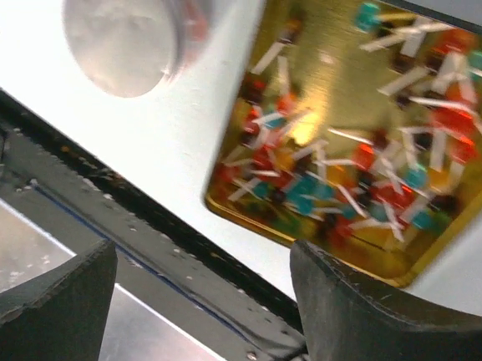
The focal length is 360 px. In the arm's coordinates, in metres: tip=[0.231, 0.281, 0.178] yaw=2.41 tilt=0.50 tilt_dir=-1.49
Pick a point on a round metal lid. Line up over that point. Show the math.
Round metal lid: at (120, 31)
Where the gripper would land: (280, 121)
Offset right in the image ≈ -0.093 m
Offset up in the image ≈ 0.068 m
Image right, in the arm's axes = (cos(yaw), sin(yaw)) = (cos(2.41), sin(2.41)) = (-0.744, 0.668)
Image up, in the arm's axes = (-sin(yaw), cos(yaw)) = (-0.668, -0.744)
Move = offset right × image right + offset up × image up = -0.093 × (-0.744, 0.668) + 0.068 × (-0.668, -0.744) = (0.024, -0.113) m
Target = tip + move = (0.231, 0.281) + (0.024, -0.113) = (0.255, 0.168) m
Distance to move = √(0.024² + (-0.113)²) = 0.116 m
Lined up to begin with (within 0.02 m)? 0.116 ≥ 0.02, so no
